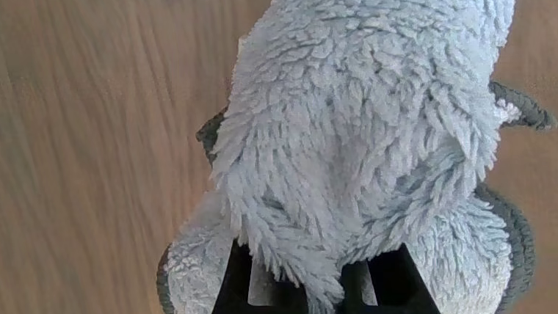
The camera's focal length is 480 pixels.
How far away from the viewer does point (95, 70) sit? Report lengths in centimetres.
22.9
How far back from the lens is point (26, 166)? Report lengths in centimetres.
24.5
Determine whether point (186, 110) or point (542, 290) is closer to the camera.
point (186, 110)
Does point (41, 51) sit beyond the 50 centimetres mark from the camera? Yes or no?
No
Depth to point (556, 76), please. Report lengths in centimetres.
23.6
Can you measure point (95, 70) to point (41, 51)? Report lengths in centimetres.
2.5
